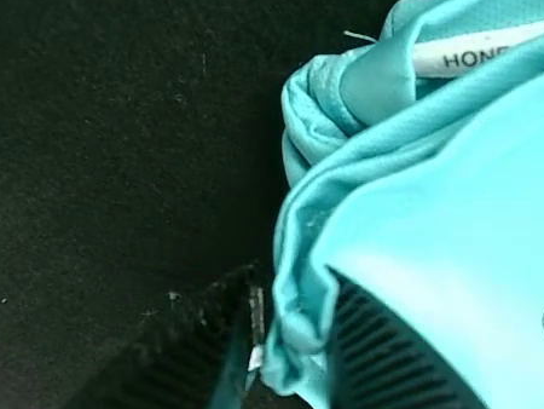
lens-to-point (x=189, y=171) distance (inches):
6.7
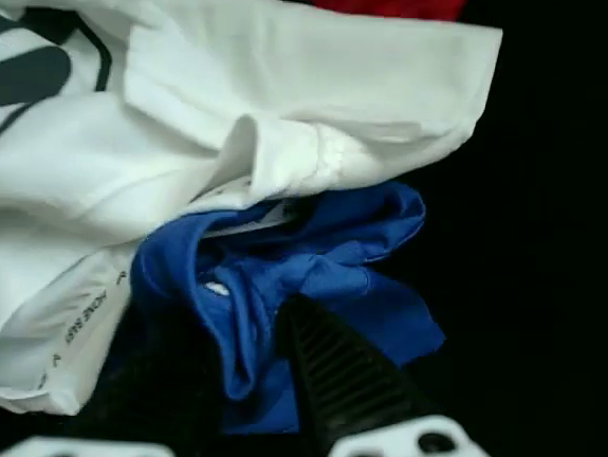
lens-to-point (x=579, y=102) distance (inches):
8.1
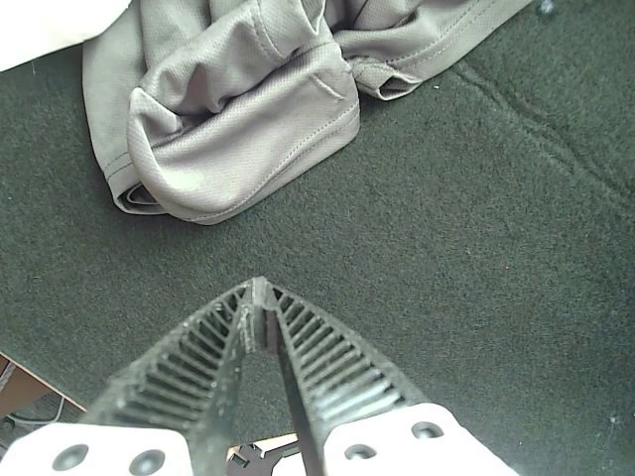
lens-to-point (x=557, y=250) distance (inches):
9.4
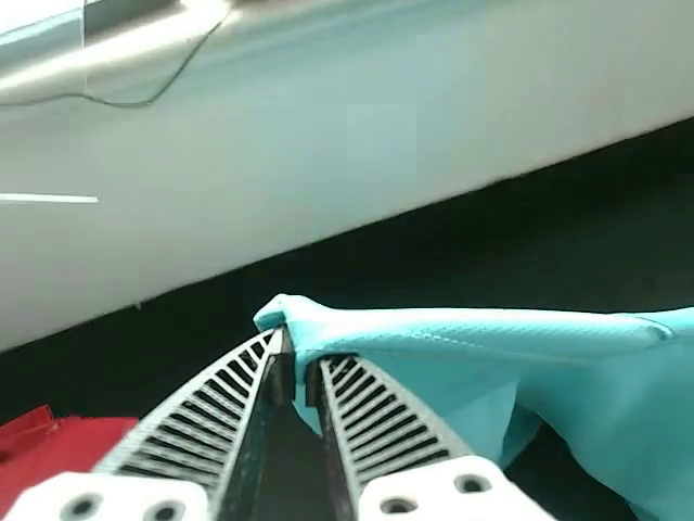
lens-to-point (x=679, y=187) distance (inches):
19.2
